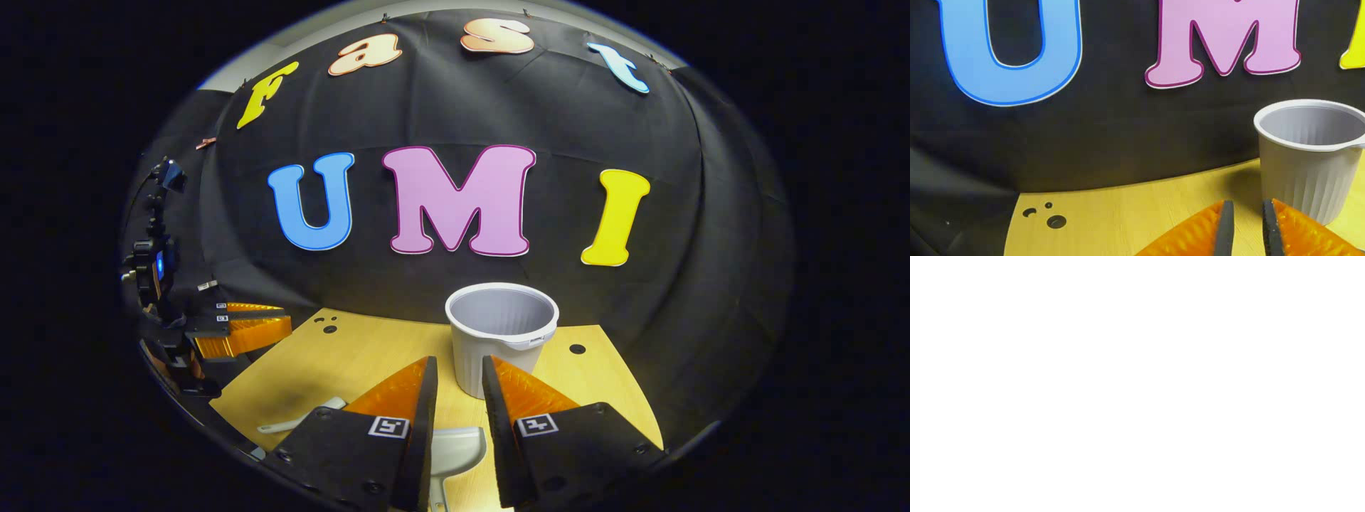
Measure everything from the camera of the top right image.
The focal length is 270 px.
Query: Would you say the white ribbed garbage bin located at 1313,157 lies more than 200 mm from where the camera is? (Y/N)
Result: Y
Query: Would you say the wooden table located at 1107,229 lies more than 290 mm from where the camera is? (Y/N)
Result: Y
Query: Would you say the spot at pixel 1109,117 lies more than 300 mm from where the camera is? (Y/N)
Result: Y
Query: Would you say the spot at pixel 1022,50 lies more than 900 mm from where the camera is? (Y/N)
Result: N
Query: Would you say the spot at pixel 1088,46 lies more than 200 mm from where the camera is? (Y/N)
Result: Y
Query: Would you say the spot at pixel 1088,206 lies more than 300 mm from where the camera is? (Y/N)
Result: Y
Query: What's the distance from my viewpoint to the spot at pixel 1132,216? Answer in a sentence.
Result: The spot at pixel 1132,216 lies at roughly 552 mm from the camera.
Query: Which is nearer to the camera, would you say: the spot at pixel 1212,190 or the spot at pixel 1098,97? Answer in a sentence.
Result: Out of the spot at pixel 1212,190 and the spot at pixel 1098,97, closest to the camera is the spot at pixel 1098,97.
